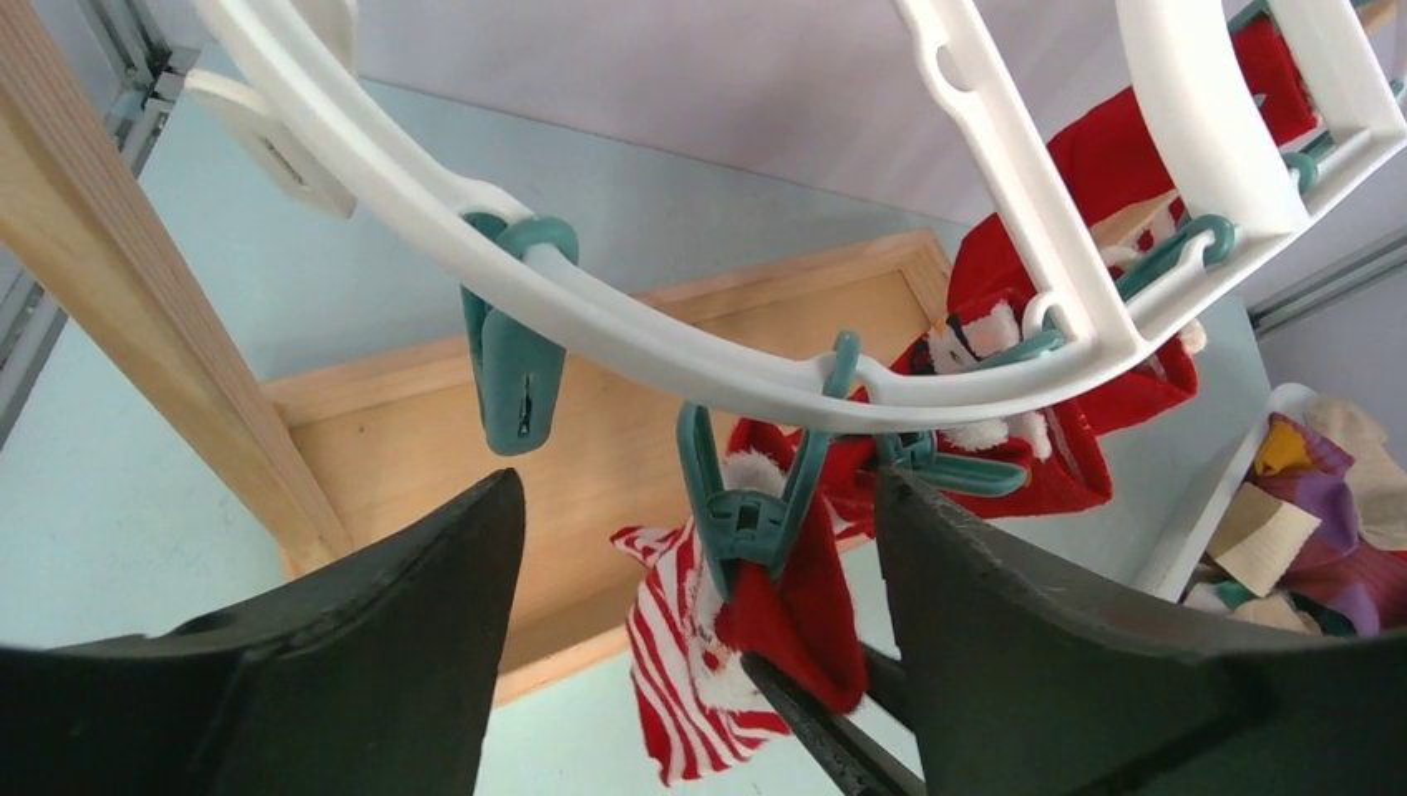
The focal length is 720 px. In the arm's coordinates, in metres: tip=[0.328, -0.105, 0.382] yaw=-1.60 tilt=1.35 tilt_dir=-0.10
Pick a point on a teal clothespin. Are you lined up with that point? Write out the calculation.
Teal clothespin: at (520, 360)
Going straight down, the gripper lands at: (699, 485)
Offset right in the picture ≈ -0.039 m
Offset up in the picture ≈ 0.016 m
Picture right, in the arm's axes = (cos(yaw), sin(yaw)) = (cos(-1.60), sin(-1.60)) = (-0.029, -1.000)
Picture up, in the arm's axes = (-sin(yaw), cos(yaw)) = (1.000, -0.029)
Move = offset right · picture right + offset up · picture up = -0.039 · (-0.029, -1.000) + 0.016 · (1.000, -0.029) = (0.017, 0.039) m
Target = tip + move = (0.328, -0.105) + (0.017, 0.039) = (0.345, -0.066) m
Distance to move = √(0.017² + 0.039²) = 0.043 m
Lined up (within 0.02 m)? 0.043 ≥ 0.02, so no
